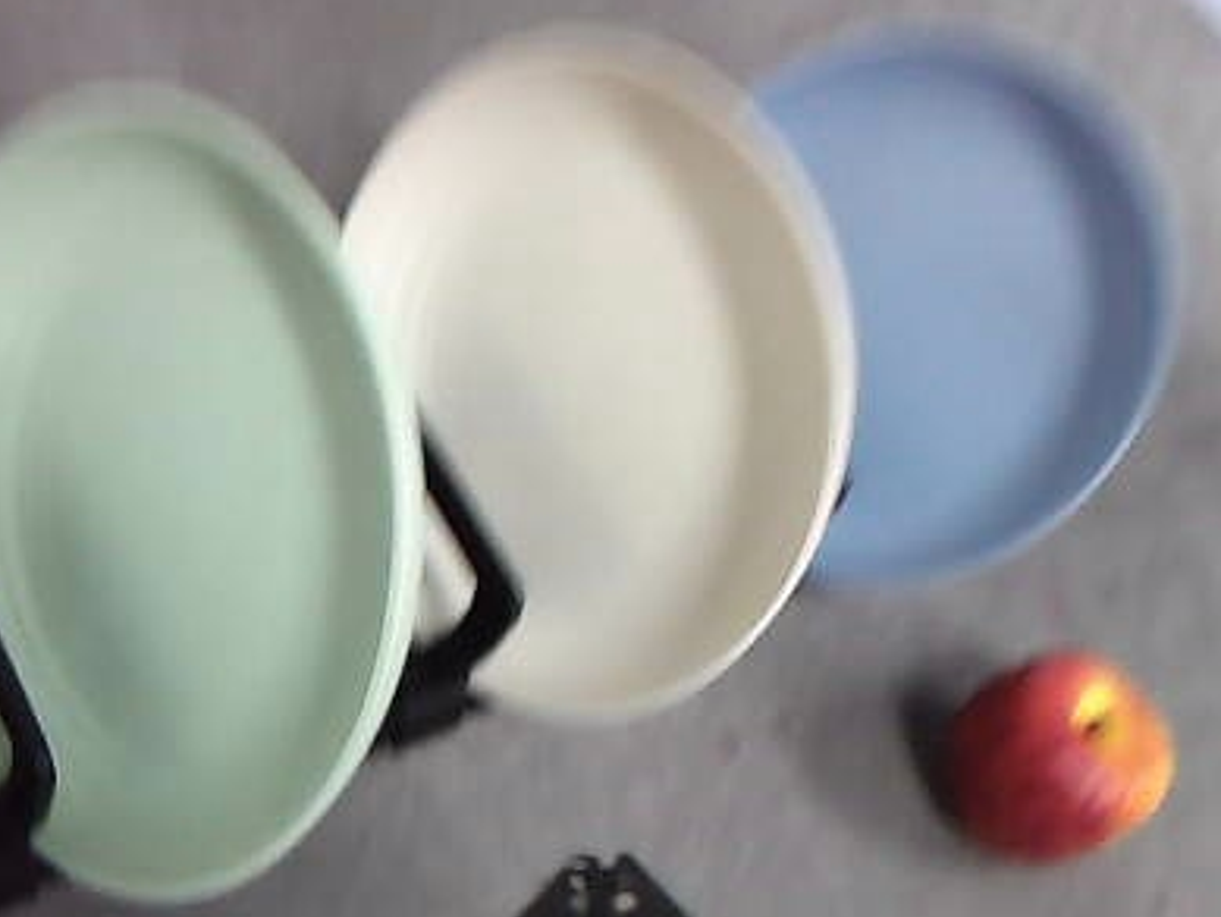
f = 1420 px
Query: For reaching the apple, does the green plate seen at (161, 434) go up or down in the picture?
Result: down
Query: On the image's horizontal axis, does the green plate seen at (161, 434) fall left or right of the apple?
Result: left
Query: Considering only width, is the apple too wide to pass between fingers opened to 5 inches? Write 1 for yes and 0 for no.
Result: 0
